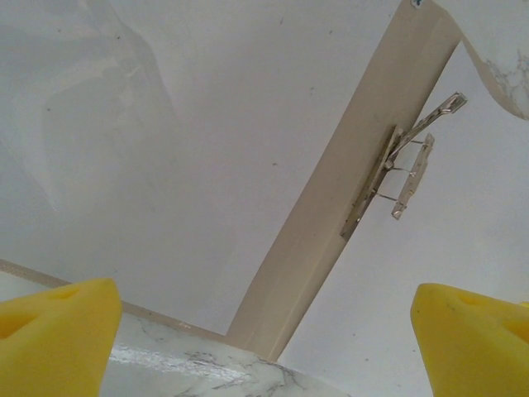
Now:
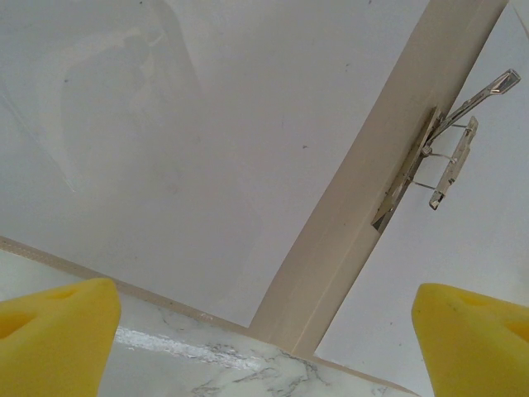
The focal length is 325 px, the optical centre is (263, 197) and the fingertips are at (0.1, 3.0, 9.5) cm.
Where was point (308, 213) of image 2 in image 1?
[280, 225]
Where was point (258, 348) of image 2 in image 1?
[235, 355]
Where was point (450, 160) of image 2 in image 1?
[410, 174]
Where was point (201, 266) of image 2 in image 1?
[178, 278]
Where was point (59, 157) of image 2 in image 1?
[41, 179]
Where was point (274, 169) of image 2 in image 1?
[246, 185]
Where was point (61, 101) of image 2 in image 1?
[44, 128]
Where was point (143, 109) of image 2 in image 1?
[121, 135]
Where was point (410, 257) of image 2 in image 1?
[376, 264]
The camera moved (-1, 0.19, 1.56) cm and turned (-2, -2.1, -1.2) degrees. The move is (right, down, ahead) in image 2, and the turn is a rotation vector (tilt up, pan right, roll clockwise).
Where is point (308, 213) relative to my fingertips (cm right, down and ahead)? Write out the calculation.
Match in image 1: (280, 225)
Lens distortion: small
Without the rotation = (280, 225) rotated by (2, 2.1, 1.2) degrees = (291, 214)
Disparity in x = 291 - 308 = -17 px
Pixels from centre = 291 - 263 = 28 px
Depth = (focal length × move right - pixels from centre × move ahead) / disparity = (325 × (-1) - 28 × 1.56) / (-17) = (-325 - 43.68) / (-17) = -368.68 / (-17) = 21.7 cm
Right of the camera = (x - centre x) × depth / focal length = (308 - 263) × 21.7 / 325 = 3.0 cm
Down from the camera = (y - centre y) × depth / focal length = (213 - 197) × 21.7 / 325 = 1.1 cm
From the fingertips = (right, down, depth) - fingertips = (3.0, 1.1, 21.7) - (0.1, 3.0, 9.5) = (2.9, -1.9, 12.2) cm
Would the fingertips close on that exact spot? no
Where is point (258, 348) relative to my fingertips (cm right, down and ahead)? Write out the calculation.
Match in image 1: (235, 355)
Lens distortion: small
Without the rotation = (235, 355) rotated by (2, 2.1, 1.2) degrees = (244, 340)
Disparity in x = 244 - 258 = -14 px
Pixels from centre = 244 - 263 = -19 px
Depth = (focal length × move right - pixels from centre × move ahead) / disparity = (325 × (-1) - (-19) × 1.56) / (-14) = (-325 - (-29.64)) / (-14) = -295.36 / (-14) = 21.1 cm
Right of the camera = (x - centre x) × depth / focal length = (258 - 263) × 21.1 / 325 = -0.3 cm
Down from the camera = (y - centre y) × depth / focal length = (348 - 197) × 21.1 / 325 = 9.8 cm
From the fingertips = (right, down, depth) - fingertips = (-0.3, 9.8, 21.1) - (0.1, 3.0, 9.5) = (-0.4, 6.8, 11.6) cm
Would the fingertips close on that exact spot? no
